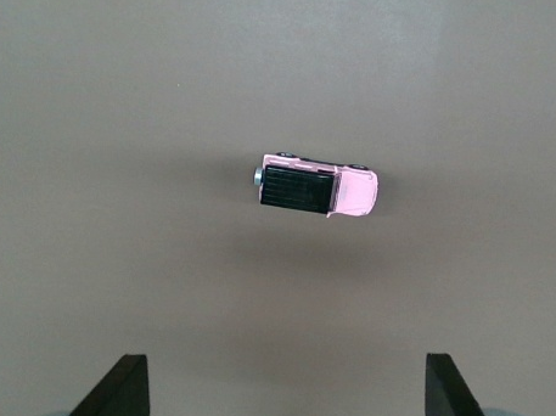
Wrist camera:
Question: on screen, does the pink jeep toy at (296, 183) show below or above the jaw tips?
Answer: The pink jeep toy at (296, 183) appears above the jaw tips in the image.

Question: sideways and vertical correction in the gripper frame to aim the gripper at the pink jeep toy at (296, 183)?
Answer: You'd move 0.012 m to the left and 0.037 m up.

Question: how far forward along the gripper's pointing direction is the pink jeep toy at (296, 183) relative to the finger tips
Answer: Still 0.318 m.

